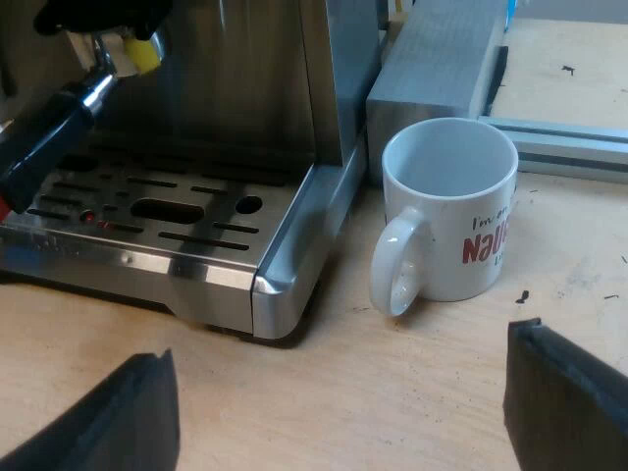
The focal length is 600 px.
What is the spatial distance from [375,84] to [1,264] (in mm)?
306

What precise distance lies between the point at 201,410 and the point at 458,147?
237 millimetres

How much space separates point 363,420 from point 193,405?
106 millimetres

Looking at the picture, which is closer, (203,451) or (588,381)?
(588,381)

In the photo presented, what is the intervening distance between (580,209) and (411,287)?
0.163m

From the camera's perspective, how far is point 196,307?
39.2 centimetres

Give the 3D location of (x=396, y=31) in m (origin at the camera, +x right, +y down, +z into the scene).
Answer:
(0.069, -0.200, 0.563)

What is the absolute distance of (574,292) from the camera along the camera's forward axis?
40.4 cm

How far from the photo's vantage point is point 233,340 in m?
0.406

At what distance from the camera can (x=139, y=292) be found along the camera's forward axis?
405 millimetres

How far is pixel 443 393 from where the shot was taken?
362 mm

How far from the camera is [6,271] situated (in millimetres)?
445

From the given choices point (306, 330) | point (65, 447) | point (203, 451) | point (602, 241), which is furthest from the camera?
point (602, 241)

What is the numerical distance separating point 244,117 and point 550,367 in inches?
14.86

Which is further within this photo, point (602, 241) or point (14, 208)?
point (602, 241)

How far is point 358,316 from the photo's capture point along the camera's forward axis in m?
0.409

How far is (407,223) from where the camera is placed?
35.2 centimetres

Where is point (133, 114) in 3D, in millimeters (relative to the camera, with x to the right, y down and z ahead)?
(-149, -104, 476)

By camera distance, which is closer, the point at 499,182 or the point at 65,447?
the point at 65,447

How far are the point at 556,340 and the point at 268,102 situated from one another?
35.5 centimetres

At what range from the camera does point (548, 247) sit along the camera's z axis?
0.434 m

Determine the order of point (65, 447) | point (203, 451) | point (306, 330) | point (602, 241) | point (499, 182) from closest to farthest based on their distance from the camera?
point (65, 447) → point (203, 451) → point (499, 182) → point (306, 330) → point (602, 241)

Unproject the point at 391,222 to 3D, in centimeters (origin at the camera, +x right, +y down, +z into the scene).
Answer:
(4.0, -1.4, 35.4)
